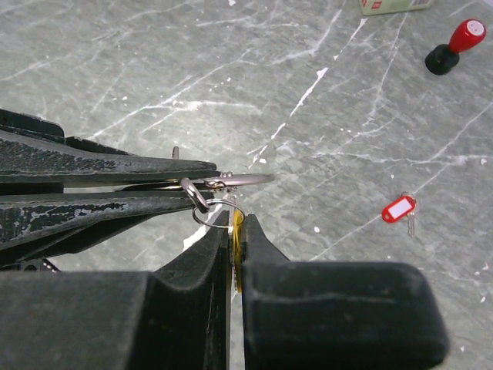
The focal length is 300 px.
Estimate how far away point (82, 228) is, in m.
0.11
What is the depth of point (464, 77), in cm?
46.0
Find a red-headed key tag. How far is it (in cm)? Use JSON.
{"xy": [397, 210], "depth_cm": 39.3}
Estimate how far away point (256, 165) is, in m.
0.40
